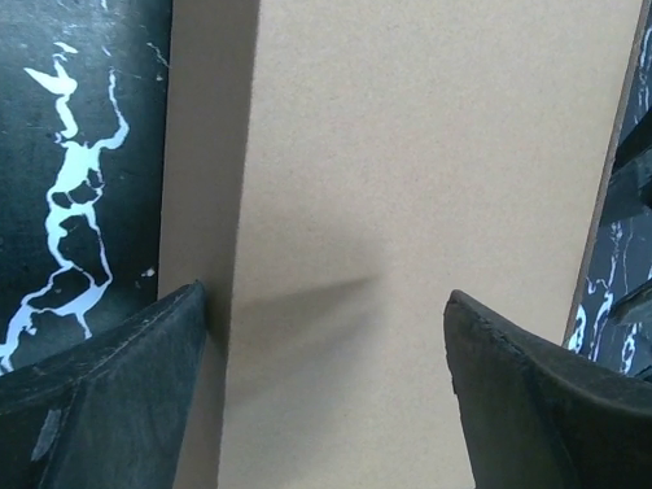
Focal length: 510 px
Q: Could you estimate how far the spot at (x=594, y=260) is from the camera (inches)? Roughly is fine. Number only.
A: 15
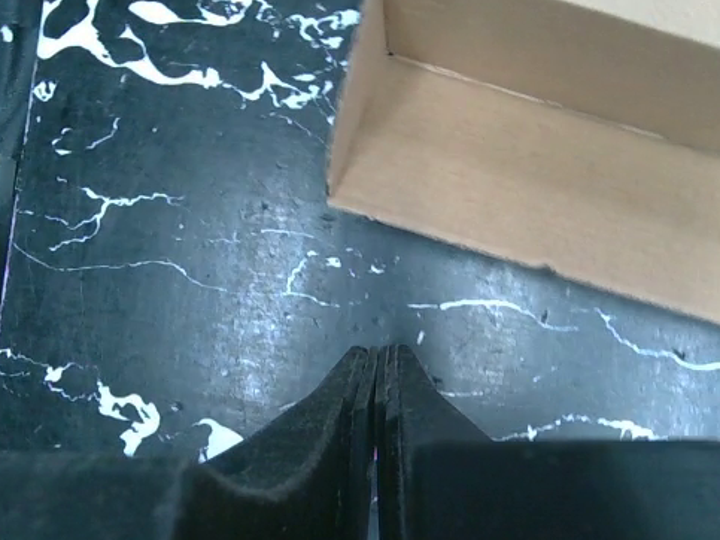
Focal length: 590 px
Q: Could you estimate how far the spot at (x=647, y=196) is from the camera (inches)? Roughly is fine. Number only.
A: 7
